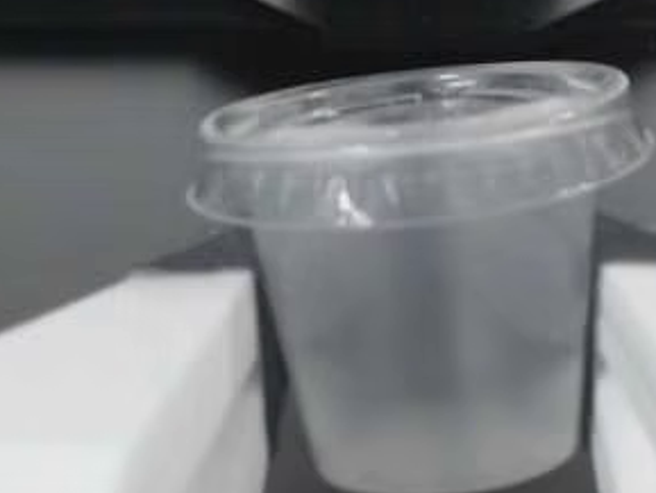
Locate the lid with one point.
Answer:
(416,121)

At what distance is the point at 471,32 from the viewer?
21.59 inches

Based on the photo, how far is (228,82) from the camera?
0.56 metres

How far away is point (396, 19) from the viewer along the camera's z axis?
0.56 meters

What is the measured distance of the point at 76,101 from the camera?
551 mm

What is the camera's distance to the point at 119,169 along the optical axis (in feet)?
1.67

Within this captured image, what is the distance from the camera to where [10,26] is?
603mm

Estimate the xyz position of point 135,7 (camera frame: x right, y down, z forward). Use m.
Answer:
(-0.079, -0.098, 0.600)

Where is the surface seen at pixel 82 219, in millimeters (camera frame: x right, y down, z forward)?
(-80, -9, 484)

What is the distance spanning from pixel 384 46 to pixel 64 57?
12.9 centimetres

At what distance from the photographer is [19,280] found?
45.8 centimetres

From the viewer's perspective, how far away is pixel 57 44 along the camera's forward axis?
591 millimetres
